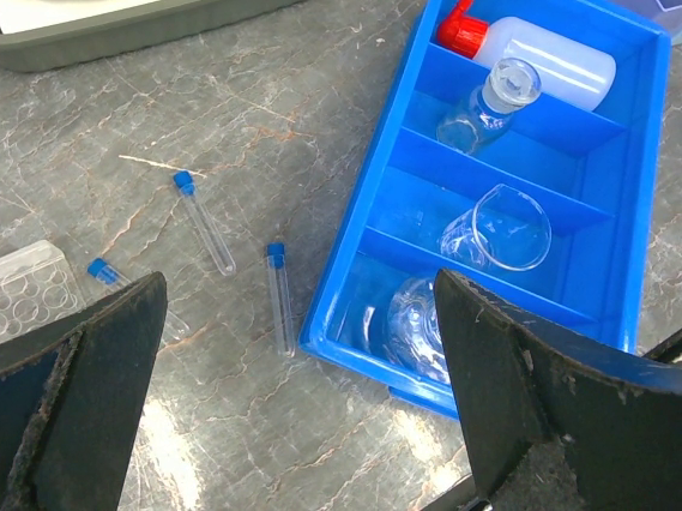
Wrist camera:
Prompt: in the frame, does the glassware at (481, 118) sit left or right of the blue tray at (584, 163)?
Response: Left

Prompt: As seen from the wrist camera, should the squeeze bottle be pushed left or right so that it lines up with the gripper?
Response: Left

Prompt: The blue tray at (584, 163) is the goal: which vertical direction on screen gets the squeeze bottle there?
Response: Down

